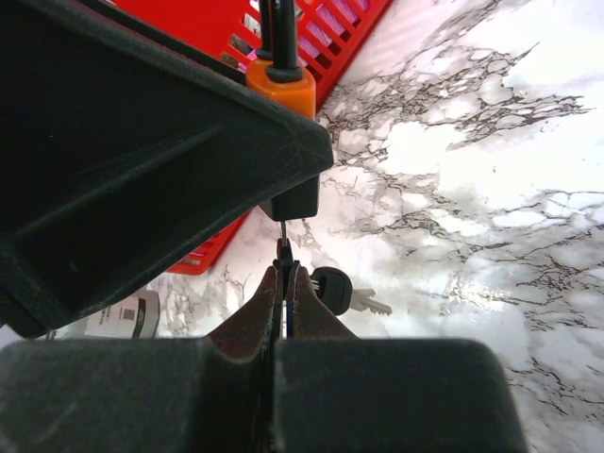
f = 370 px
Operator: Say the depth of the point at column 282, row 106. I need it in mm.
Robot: ~94 mm.
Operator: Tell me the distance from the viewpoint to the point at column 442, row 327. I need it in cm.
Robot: ~19.8 cm.
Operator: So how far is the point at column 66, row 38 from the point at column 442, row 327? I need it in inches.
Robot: ~7.8 in.
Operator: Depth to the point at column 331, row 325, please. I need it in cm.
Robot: ~8.8 cm.
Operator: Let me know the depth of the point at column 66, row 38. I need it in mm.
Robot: ~64 mm.
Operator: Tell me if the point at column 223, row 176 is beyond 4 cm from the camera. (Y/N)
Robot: Y.
